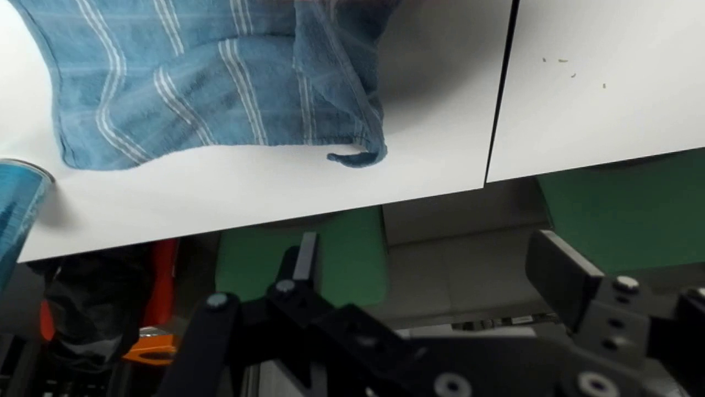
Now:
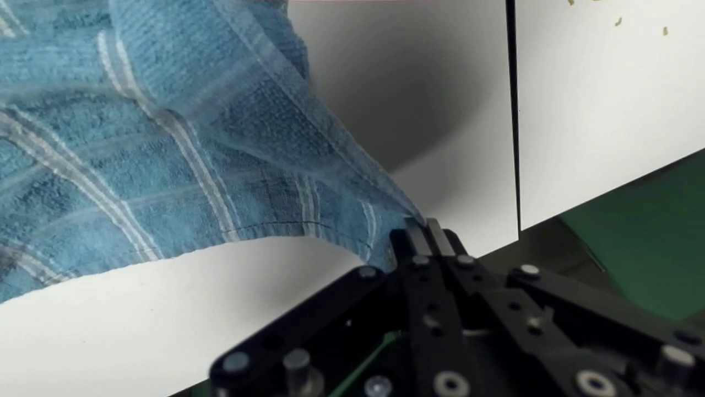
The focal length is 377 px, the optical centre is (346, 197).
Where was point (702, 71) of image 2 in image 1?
[631, 109]
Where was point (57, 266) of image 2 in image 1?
[212, 137]
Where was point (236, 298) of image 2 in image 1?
[296, 178]
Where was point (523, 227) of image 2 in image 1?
[490, 179]
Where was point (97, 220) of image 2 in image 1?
[241, 117]
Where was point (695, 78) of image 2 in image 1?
[625, 112]
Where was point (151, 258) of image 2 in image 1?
[260, 143]
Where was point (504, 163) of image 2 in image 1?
[485, 136]
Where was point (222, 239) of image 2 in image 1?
[303, 142]
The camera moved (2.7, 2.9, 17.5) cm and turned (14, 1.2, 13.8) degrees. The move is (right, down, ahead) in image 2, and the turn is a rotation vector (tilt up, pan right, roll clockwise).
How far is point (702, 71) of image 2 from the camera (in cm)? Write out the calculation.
Match in image 1: (631, 109)
Lens distortion: small
Corrected for the turn = (631, 109) rotated by (-14, -1.2, -13.8) degrees = (590, 142)
Disparity in x = 590 - 702 = -112 px
Pixels from centre = 590 - 346 = 244 px
Depth = (focal length · move right - pixels from centre · move ahead) / disparity = (377 · 2.7 - 244 · 17.5) / (-112) = (1017.9 - 4270) / (-112) = -3252.1 / (-112) = 29.0 cm
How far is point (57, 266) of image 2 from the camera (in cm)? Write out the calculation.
Match in image 1: (212, 137)
Lens distortion: small
Corrected for the turn = (212, 137) rotated by (-14, -1.2, -13.8) degrees = (203, 264)
Disparity in x = 203 - 57 = 146 px
Pixels from centre = 203 - 346 = -143 px
Depth = (focal length · move right - pixels from centre · move ahead) / disparity = (377 · 2.7 - (-143) · 17.5) / 146 = (1017.9 - (-2502.5)) / 146 = 3520.4 / 146 = 24.1 cm
